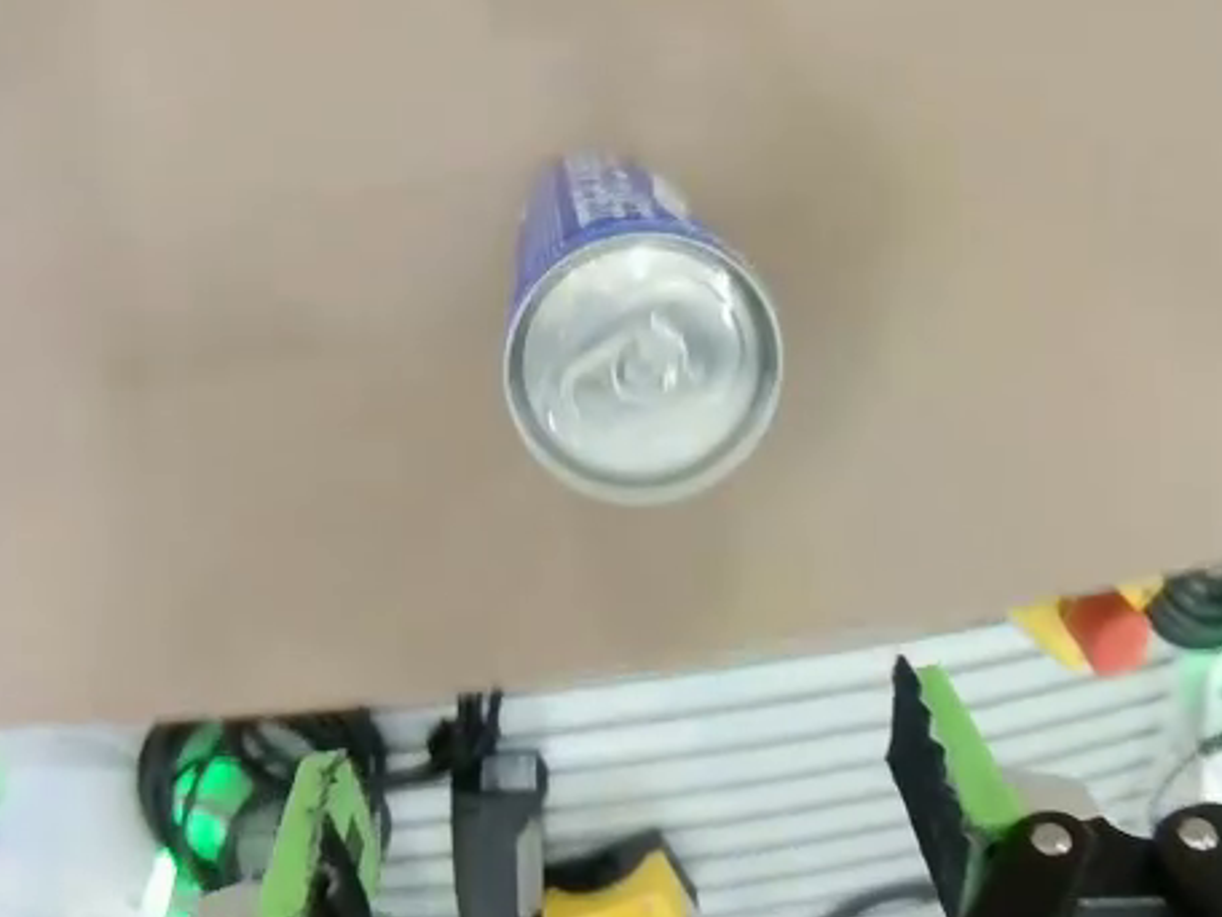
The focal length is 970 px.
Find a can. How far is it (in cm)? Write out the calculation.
Location: (641, 347)
Edge pixels: (511, 314), (782, 351)
Apparent span = √((782 − 511)² + (351 − 314)²) = 274 px
Actual span ≈ 5.1 cm
Depth = focal length × actual span ÷ apparent span = 970 × 5.1 ÷ 274 = 18.1 cm
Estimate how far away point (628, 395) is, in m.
0.18
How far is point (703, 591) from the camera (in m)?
0.35
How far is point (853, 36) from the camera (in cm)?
27.6
